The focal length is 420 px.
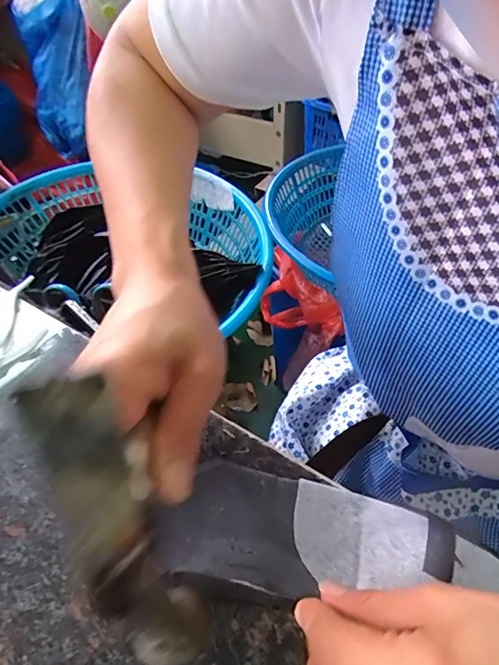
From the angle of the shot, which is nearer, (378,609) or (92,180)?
(378,609)

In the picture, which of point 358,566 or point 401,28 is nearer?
point 401,28

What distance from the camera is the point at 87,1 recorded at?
1.401 m

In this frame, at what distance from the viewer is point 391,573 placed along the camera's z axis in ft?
0.667

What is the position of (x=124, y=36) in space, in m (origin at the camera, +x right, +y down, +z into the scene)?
(-0.085, -0.207, 0.322)

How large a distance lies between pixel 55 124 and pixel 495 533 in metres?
1.834

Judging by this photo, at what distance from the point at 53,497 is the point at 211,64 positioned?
279 millimetres

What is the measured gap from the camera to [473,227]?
7.91 inches

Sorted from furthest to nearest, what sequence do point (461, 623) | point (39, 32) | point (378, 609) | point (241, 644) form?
1. point (39, 32)
2. point (241, 644)
3. point (378, 609)
4. point (461, 623)

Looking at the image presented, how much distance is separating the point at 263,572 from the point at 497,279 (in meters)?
0.190

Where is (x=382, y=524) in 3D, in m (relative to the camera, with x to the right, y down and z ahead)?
(0.075, 0.108, 0.224)

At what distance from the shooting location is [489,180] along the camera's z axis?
0.620ft

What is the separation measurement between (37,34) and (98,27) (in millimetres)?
222

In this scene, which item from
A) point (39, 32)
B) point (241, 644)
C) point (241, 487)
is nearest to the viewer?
point (241, 644)

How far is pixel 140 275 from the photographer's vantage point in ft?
0.785

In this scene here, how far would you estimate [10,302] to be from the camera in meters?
0.408

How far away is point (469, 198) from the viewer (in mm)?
198

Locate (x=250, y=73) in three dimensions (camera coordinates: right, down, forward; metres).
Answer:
(0.002, -0.154, 0.265)

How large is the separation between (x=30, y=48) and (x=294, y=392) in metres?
1.708

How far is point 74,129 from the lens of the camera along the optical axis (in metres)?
1.694

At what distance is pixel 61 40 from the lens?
156.4 cm

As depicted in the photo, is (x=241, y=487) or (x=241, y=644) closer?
(x=241, y=644)
